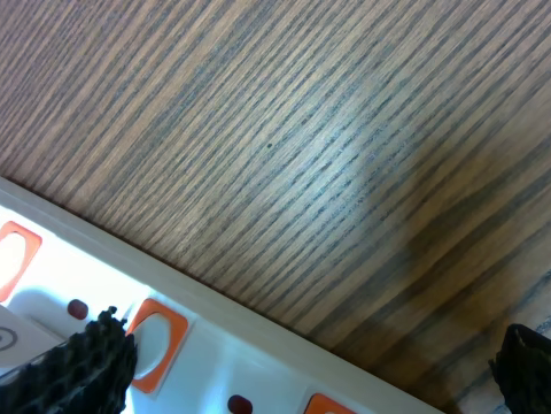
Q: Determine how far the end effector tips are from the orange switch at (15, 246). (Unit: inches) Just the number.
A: 3.8
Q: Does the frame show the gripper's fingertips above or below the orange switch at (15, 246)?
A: below
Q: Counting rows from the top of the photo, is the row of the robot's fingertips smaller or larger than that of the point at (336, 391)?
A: smaller
